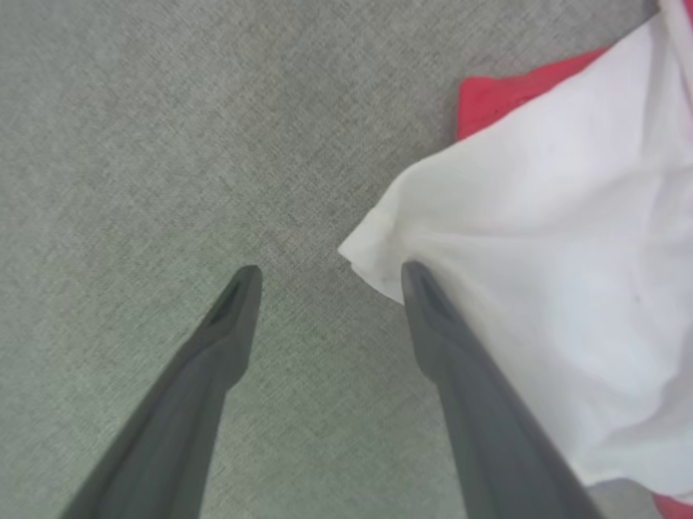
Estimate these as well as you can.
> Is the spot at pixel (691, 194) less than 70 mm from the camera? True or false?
False
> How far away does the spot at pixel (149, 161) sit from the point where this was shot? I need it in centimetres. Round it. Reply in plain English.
Along the camera's viewing axis, the spot at pixel (149, 161) is 12 cm out.
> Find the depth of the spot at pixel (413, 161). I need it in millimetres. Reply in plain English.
The spot at pixel (413, 161) sits 108 mm from the camera.
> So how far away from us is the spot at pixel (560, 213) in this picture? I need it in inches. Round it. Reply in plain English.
The spot at pixel (560, 213) lies at roughly 4 in from the camera.
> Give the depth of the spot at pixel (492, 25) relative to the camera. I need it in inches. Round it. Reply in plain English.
The estimated depth of the spot at pixel (492, 25) from the camera is 4 in.
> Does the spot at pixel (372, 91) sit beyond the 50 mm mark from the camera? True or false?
True
